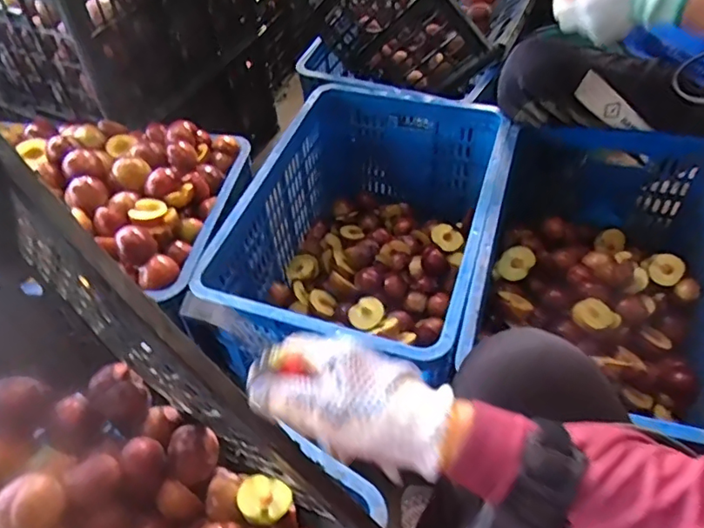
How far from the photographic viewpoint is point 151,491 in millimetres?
554

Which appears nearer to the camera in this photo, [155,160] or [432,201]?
[155,160]

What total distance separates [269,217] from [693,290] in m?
0.714

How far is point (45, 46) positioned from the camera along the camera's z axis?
957mm

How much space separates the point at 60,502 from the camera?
0.505 meters

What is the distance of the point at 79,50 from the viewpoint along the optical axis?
92.8 centimetres

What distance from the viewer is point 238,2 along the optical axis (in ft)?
3.925

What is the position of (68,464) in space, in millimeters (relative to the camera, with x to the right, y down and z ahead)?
(-280, 198, 537)

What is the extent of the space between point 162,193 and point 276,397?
0.533 metres

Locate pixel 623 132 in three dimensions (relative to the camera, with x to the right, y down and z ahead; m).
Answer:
(0.443, -0.214, 0.915)

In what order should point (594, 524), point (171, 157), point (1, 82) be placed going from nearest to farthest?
1. point (594, 524)
2. point (171, 157)
3. point (1, 82)

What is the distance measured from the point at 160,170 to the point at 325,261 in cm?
35.3

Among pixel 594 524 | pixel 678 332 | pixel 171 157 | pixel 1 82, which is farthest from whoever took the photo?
pixel 1 82

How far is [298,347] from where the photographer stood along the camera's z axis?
404 millimetres

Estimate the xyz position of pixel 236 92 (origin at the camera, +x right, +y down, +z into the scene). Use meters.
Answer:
(-0.275, -0.406, 1.321)

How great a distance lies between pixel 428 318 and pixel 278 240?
12.13 inches

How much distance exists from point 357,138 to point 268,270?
357 mm

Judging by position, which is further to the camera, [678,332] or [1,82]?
[1,82]

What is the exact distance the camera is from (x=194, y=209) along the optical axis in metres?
0.838

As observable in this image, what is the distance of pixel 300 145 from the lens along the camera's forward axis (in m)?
1.023

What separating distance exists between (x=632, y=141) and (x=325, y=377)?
777 millimetres

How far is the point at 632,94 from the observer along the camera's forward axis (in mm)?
863

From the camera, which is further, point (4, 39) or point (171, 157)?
point (4, 39)
